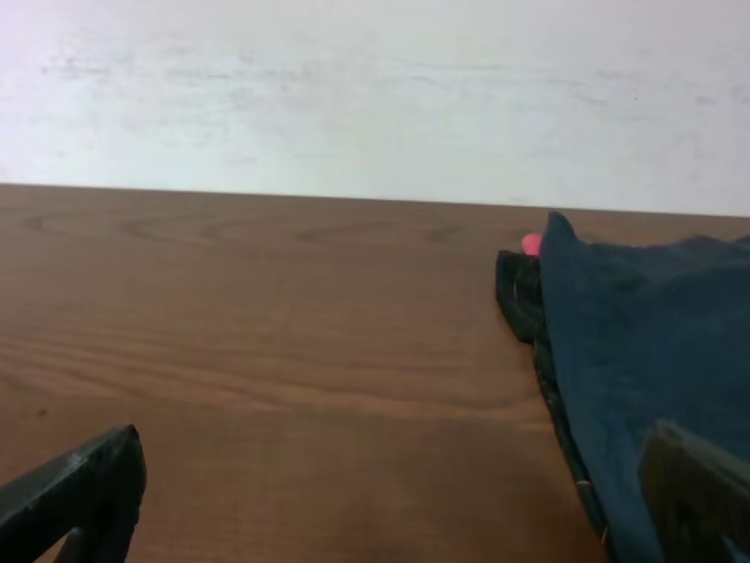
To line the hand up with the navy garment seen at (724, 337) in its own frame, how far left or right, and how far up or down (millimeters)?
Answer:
It's 239 mm right and 116 mm down in the gripper's frame.
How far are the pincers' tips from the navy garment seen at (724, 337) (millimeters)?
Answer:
358 mm away.
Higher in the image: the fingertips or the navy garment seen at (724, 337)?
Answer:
In the image, the navy garment seen at (724, 337) appears higher than the fingertips.
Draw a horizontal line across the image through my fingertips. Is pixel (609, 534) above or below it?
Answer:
Pixel (609, 534) appears below the fingertips in the image.
